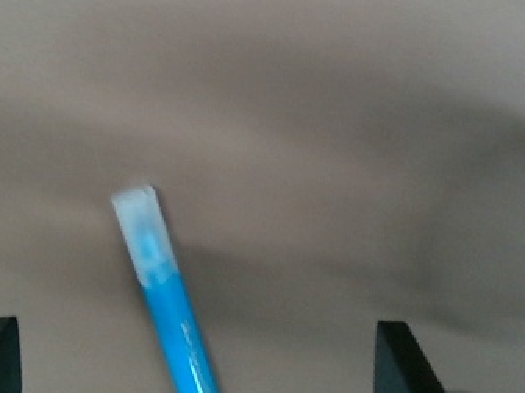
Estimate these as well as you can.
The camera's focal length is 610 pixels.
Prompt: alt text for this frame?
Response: Pen-like object on a plain surface

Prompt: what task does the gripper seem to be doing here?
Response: Possibly reaching for the pen-like object

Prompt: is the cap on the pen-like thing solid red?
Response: No, the cap end is clear or whitish.

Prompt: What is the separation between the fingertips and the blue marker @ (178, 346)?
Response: It measures 80 millimetres.

